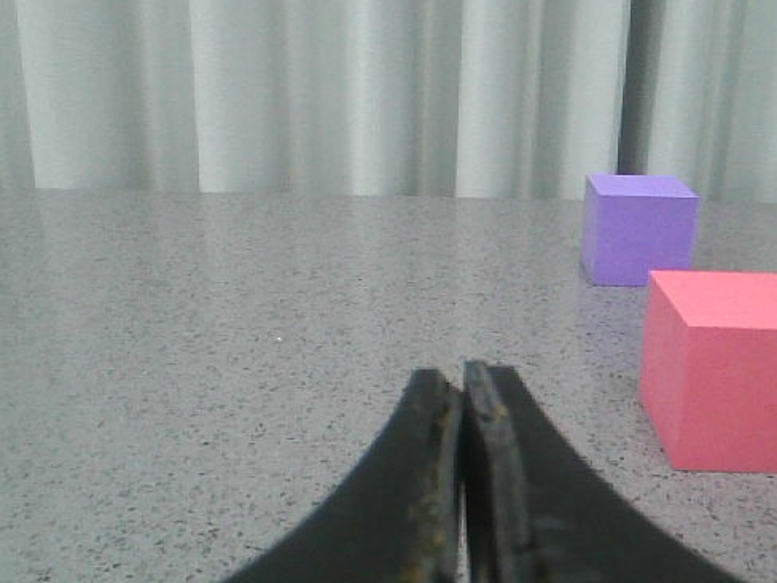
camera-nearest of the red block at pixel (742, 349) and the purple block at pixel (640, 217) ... red block
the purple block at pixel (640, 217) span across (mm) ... 69
